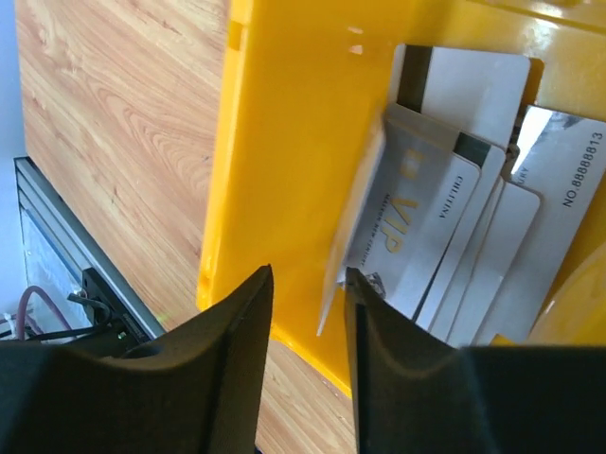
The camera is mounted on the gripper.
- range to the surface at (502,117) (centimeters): 13
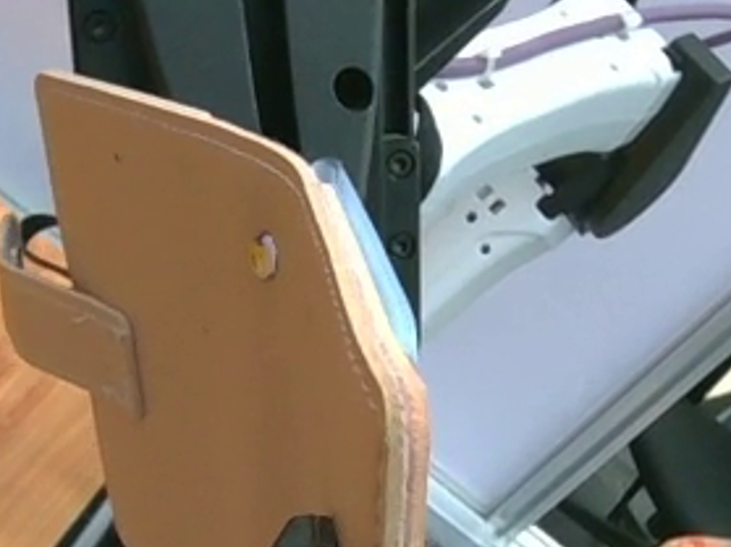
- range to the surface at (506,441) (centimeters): 96
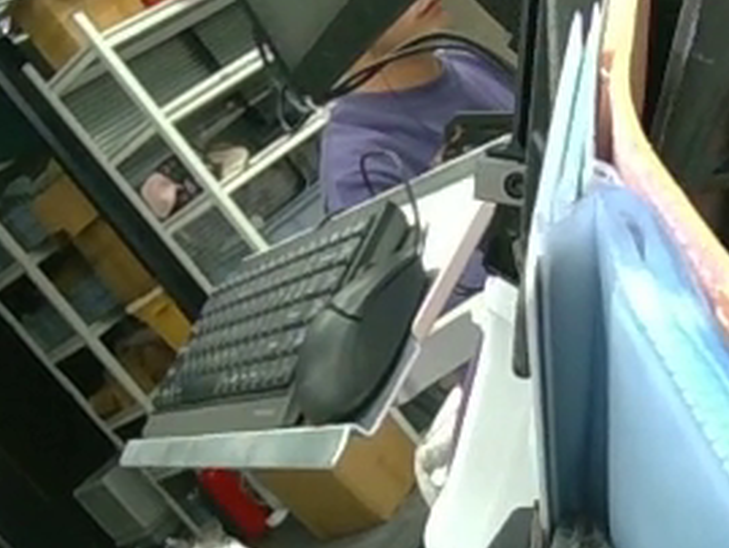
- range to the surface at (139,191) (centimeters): 468
